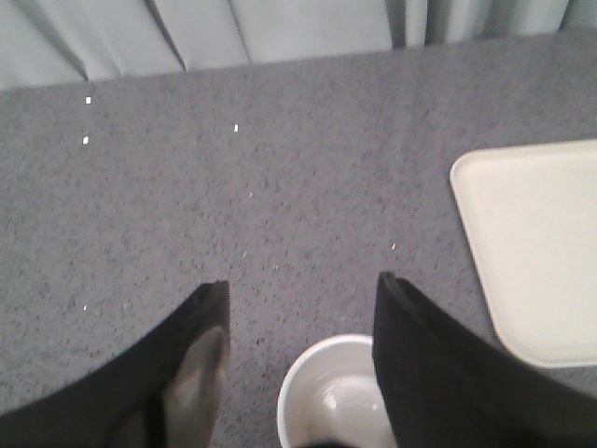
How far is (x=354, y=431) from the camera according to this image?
347 mm

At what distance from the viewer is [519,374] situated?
7.3cm

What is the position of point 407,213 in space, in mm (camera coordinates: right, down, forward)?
(106, 10, 451)

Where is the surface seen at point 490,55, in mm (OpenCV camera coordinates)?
(236, -182, 569)

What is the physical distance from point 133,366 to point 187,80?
579mm

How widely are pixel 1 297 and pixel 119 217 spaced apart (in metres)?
0.13

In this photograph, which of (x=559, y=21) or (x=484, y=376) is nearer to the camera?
(x=484, y=376)

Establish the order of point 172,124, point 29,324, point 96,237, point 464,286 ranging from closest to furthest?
point 464,286
point 29,324
point 96,237
point 172,124

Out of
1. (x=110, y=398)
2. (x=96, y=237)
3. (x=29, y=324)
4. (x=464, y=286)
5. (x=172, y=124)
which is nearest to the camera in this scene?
(x=110, y=398)

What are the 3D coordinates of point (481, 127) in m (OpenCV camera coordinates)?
(0.199, -0.083, 0.503)

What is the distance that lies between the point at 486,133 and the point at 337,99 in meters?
0.17

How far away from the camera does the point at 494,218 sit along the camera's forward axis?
434 millimetres

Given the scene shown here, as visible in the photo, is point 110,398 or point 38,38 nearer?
point 110,398

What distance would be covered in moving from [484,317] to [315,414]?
160 millimetres

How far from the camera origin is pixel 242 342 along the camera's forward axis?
39.7 centimetres

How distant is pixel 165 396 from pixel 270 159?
446 mm

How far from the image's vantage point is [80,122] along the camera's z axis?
0.58m

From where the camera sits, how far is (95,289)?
1.457ft

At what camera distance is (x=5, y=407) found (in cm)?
38.8

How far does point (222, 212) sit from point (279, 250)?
7.9 cm

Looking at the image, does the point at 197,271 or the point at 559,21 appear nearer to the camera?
the point at 197,271

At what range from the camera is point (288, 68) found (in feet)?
1.97

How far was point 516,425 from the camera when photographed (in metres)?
0.06
